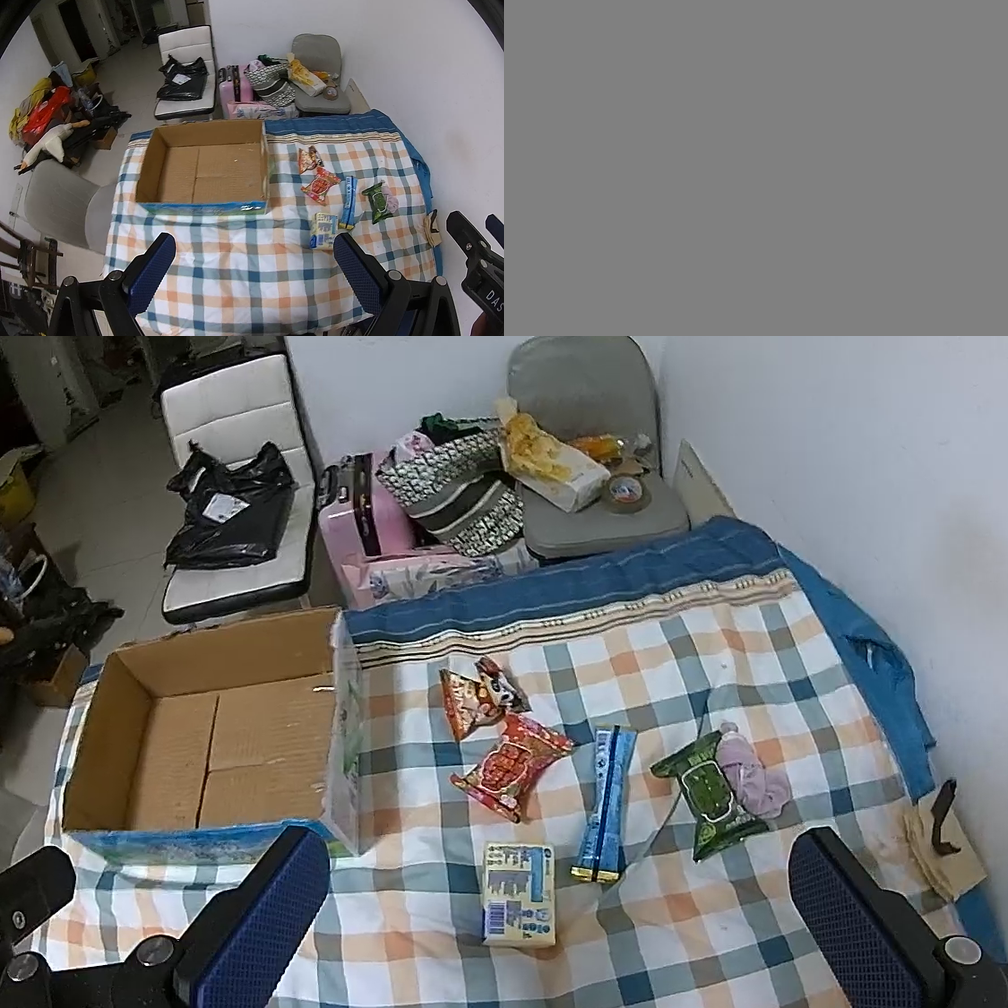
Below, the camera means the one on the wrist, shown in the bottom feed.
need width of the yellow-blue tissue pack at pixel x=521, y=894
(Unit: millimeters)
65 millimeters

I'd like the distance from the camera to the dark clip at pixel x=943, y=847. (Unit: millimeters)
495 millimeters

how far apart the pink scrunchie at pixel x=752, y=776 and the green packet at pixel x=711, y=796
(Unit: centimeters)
5.3 centimeters

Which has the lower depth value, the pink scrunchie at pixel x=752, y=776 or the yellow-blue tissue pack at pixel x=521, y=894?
the yellow-blue tissue pack

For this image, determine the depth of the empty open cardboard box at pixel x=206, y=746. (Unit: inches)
22.5 inches

